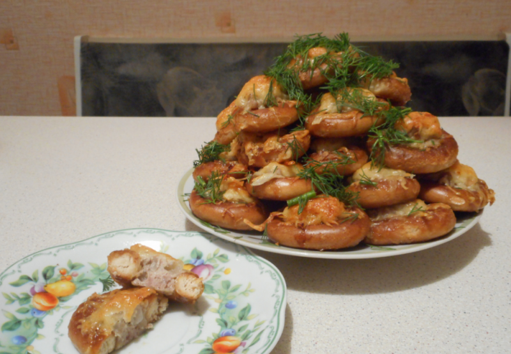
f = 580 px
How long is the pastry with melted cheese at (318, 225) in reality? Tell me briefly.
That's around 0.082 metres.
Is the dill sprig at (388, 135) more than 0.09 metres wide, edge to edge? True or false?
false
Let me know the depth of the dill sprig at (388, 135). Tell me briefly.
Depth: 0.429 metres.
